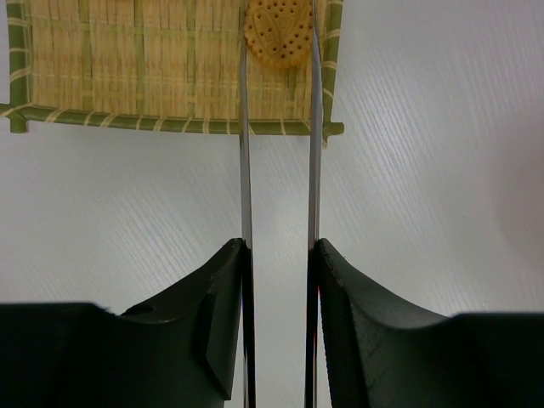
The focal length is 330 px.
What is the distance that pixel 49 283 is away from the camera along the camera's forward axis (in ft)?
0.878

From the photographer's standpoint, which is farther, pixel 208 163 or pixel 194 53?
pixel 208 163

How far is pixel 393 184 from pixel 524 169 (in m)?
0.103

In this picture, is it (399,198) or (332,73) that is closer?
(332,73)

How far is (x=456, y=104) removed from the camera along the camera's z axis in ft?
0.785

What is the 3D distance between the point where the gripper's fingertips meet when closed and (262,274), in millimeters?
128

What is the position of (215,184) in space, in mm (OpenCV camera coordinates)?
(-46, -15, 250)

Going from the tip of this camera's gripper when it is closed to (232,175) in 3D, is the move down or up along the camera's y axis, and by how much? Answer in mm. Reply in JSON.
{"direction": "up", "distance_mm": 41}

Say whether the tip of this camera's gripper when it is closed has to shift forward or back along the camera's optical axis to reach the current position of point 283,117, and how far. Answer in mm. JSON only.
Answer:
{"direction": "forward", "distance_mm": 75}

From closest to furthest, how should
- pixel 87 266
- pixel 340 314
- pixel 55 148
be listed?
1. pixel 340 314
2. pixel 55 148
3. pixel 87 266

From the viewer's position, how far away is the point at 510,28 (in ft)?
0.744

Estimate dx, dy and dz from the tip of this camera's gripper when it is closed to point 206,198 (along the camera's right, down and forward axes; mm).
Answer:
(-54, -24, 103)

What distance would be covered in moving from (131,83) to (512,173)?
0.289 metres

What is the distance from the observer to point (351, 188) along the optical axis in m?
0.253

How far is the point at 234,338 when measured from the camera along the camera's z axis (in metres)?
0.117

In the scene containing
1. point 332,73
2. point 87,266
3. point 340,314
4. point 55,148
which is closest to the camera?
point 340,314

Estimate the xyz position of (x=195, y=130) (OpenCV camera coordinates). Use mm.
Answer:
(-56, -51, 229)

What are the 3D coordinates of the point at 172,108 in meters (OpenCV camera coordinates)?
(-0.071, -0.066, 0.228)

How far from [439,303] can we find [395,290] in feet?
0.138

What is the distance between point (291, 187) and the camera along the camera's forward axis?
0.826 ft

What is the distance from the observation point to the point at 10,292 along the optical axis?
0.882 ft

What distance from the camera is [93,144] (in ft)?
0.785

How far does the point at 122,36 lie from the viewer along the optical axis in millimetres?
217

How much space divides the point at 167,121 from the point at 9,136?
0.118 m

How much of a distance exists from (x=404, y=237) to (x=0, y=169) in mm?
311

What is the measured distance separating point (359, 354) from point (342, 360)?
2.1 cm
